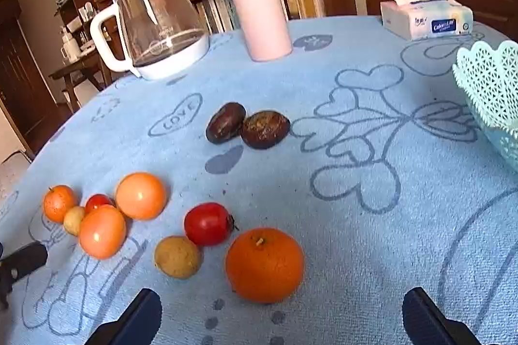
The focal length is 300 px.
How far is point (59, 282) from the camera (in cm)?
18.6
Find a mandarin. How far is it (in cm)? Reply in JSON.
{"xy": [58, 203], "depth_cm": 22.9}
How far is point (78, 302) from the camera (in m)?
0.171
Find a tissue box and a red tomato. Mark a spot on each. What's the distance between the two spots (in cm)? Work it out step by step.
Tissue box: at (428, 16), depth ≈ 31.8 cm
Red tomato: at (208, 223), depth ≈ 17.2 cm
Difference across the image ≈ 37.7 cm
Depth difference = 31.8 - 17.2 = 14.6 cm
Distance = √(difference across the image² + depth difference²) = √(37.7² + 14.6²) = 40.4 cm
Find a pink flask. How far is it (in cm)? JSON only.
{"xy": [260, 10], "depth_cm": 32.8}
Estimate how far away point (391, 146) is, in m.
0.209
